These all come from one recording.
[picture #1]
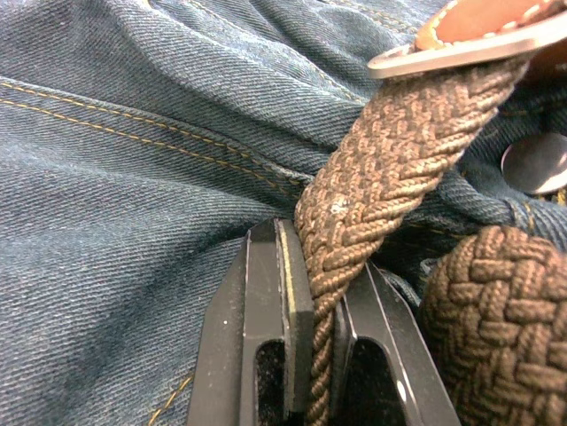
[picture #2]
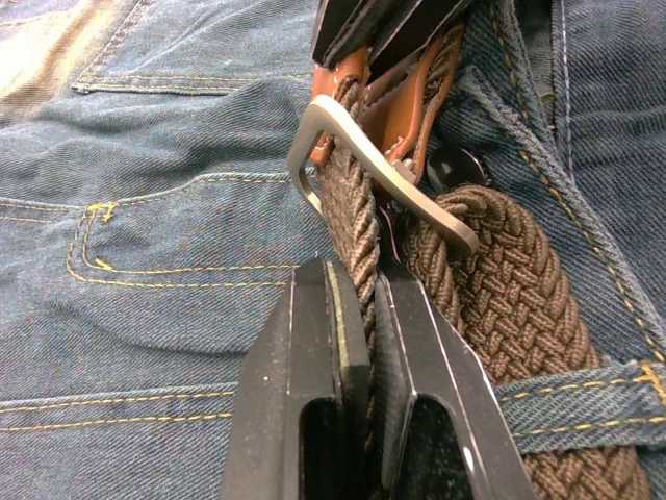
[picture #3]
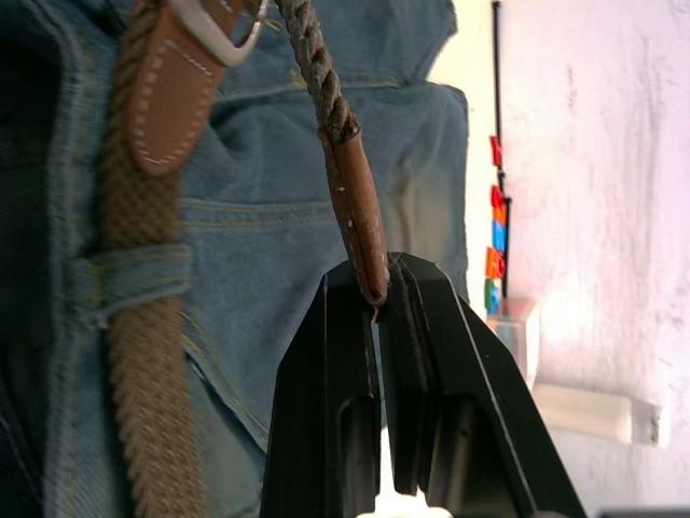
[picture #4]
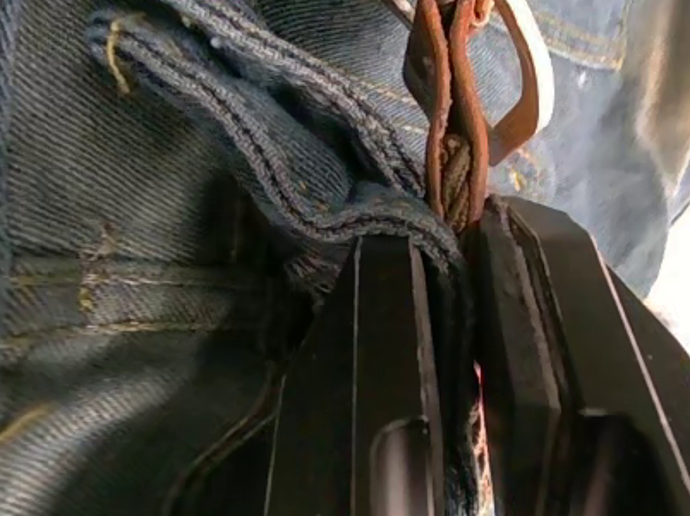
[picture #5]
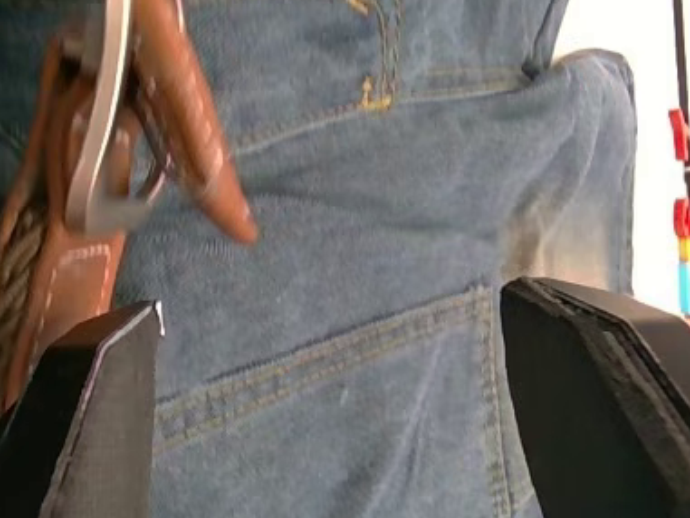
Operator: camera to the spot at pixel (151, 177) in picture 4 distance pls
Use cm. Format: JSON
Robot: {"result_cm": 9.2}
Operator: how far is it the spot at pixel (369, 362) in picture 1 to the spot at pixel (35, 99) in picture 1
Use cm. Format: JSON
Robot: {"result_cm": 11.5}
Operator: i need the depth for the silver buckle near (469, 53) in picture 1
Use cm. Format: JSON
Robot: {"result_cm": 5.7}
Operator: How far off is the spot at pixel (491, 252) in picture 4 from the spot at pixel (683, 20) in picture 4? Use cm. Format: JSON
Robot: {"result_cm": 26.1}
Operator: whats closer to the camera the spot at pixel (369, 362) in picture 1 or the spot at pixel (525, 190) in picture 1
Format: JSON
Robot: {"result": "spot at pixel (369, 362) in picture 1"}
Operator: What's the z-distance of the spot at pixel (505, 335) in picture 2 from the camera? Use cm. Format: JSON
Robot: {"result_cm": 8.2}
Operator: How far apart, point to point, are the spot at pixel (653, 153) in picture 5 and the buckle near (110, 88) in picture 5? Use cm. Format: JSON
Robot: {"result_cm": 53.7}
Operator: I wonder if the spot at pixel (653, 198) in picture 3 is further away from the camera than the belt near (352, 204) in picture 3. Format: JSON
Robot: {"result": true}
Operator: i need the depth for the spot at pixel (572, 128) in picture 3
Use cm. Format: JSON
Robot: {"result_cm": 60.9}
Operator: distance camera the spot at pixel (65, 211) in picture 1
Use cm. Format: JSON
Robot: {"result_cm": 8.7}
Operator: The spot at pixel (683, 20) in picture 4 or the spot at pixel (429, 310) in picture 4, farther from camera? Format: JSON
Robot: {"result": "spot at pixel (683, 20) in picture 4"}
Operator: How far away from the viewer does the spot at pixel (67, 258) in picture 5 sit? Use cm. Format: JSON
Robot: {"result_cm": 10.1}
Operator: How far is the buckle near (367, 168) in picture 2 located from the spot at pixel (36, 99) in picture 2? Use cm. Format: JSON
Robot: {"result_cm": 24.9}
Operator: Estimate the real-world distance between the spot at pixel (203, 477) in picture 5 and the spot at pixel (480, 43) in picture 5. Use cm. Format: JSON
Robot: {"result_cm": 20.9}
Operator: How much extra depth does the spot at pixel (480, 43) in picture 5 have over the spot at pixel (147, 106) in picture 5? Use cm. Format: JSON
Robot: {"result_cm": 19.0}
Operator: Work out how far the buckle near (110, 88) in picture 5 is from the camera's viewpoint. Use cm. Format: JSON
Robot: {"result_cm": 9.6}
